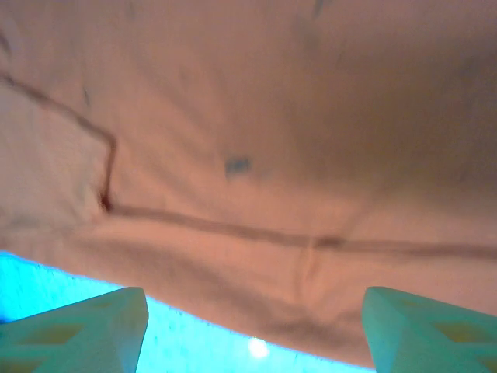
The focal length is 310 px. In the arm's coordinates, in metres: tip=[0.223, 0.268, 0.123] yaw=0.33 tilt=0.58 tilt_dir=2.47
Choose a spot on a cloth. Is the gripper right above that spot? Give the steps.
Cloth: pixel (254, 162)
Going straight down, the gripper lands at: (311, 245)
Gap right in the image ≈ -0.039 m
Gap up in the image ≈ 0.057 m
Image right, in the arm's axes = (cos(yaw), sin(yaw)) = (cos(0.33), sin(0.33)) = (0.946, 0.324)
Image up, in the arm's axes = (-sin(yaw), cos(yaw)) = (-0.324, 0.946)
Move = gap right × image right + gap up × image up = -0.039 × (0.946, 0.324) + 0.057 × (-0.324, 0.946) = (-0.055, 0.041) m
New position = tip + move = (0.223, 0.268) + (-0.055, 0.041) = (0.168, 0.309) m
Length of the move = √((-0.055)² + 0.041²) = 0.069 m
Lined up (within 0.02 m)? 0.069 ≥ 0.02, so no
